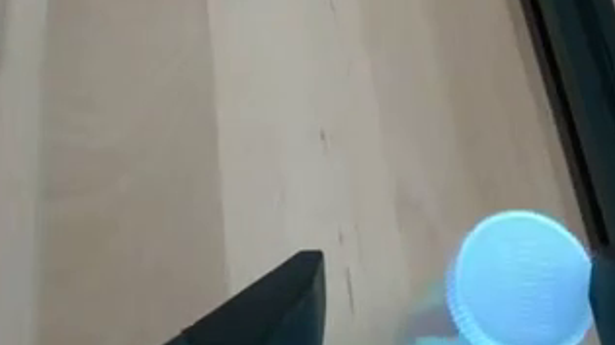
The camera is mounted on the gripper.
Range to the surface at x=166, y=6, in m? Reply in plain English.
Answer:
The distance between the lens and the surface at x=166, y=6 is 0.205 m.
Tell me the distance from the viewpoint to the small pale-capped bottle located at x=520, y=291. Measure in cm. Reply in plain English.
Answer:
Relative to the camera, the small pale-capped bottle located at x=520, y=291 sits at a depth of 10.5 cm.
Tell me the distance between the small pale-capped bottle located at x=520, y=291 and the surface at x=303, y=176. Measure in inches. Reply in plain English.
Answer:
The straight-line distance between the small pale-capped bottle located at x=520, y=291 and the surface at x=303, y=176 is 3.4 in.
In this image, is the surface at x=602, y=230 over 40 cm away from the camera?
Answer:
no
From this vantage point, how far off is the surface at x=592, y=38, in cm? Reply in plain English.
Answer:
The surface at x=592, y=38 sits 17.3 cm from the camera.
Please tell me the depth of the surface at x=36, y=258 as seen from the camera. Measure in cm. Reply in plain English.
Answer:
The range from the camera to the surface at x=36, y=258 is 17.7 cm.
